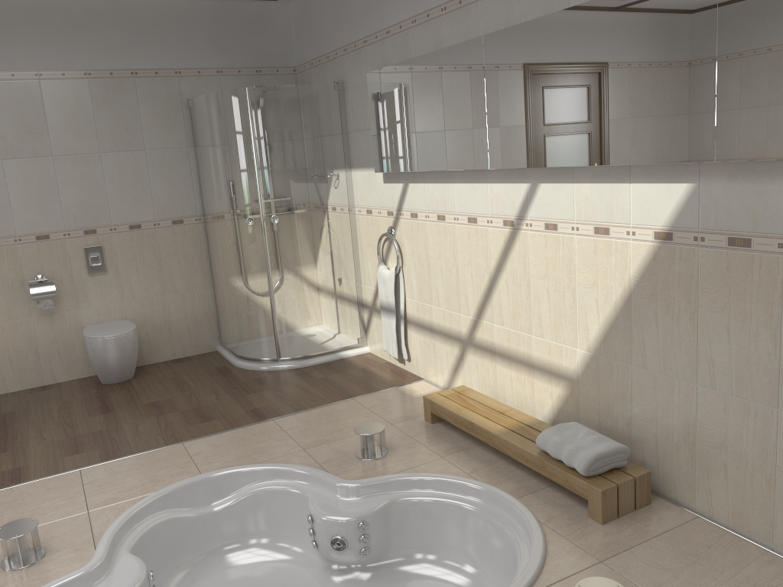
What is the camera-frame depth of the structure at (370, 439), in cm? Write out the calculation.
Opposite edges: (370, 422), (370, 460)
True span parallel to the image plane: about 18.4 cm
Apparent span = 460 - 422 = 38 px
Focal length: about 680 px
Depth = focal length * true span / apparent span = 680 * 18.4 / 38 = 329.3 cm
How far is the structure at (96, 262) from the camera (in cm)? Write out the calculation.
Opposite edges: (93, 246), (97, 274)
True span parallel to the image plane: about 20.3 cm
Apparent span = sqrt((97 - 93)^2 + (274 - 246)^2) = 28 px
Depth = focal length * true span / apparent span = 680 * 20.3 / 28 = 493.0 cm
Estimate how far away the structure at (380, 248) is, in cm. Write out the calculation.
Opposite edges: (391, 226), (396, 272)
True span parallel to the image plane: about 30.0 cm
Apparent span = sqrt((396 - 391)^2 + (272 - 226)^2) = 46 px
Depth = focal length * true span / apparent span = 680 * 30.0 / 46 = 443.5 cm
